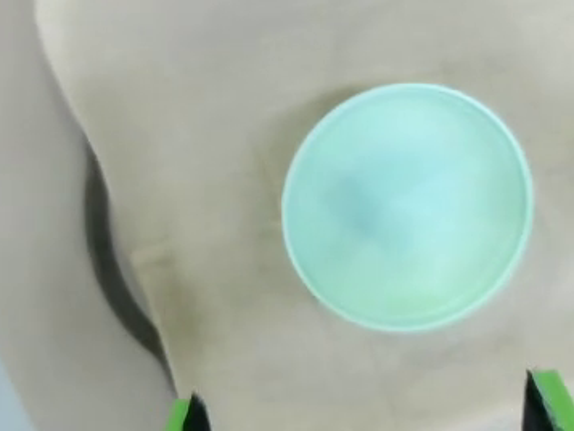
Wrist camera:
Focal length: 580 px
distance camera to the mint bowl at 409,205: 29.2 cm.
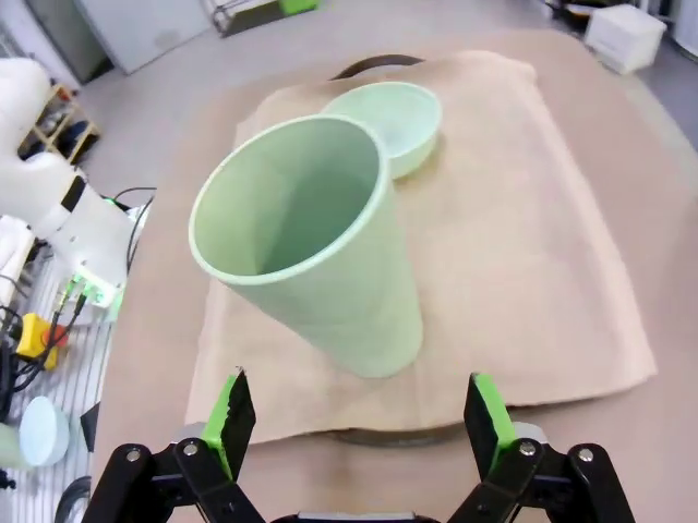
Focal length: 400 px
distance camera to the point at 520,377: 23.4 cm.
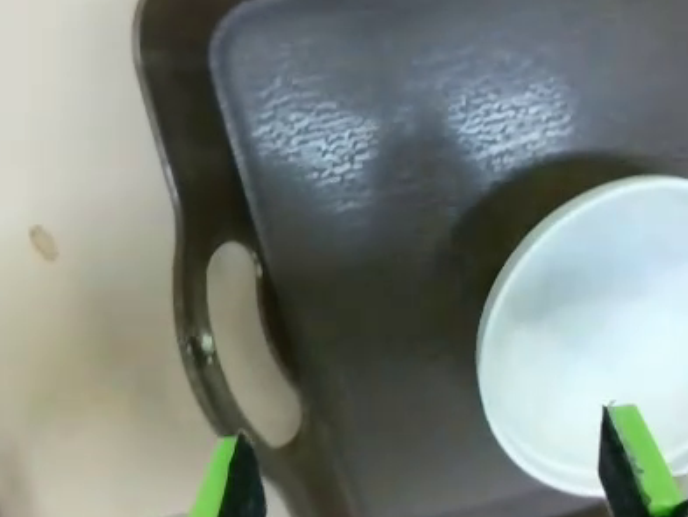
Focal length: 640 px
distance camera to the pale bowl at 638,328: 22.4 cm.
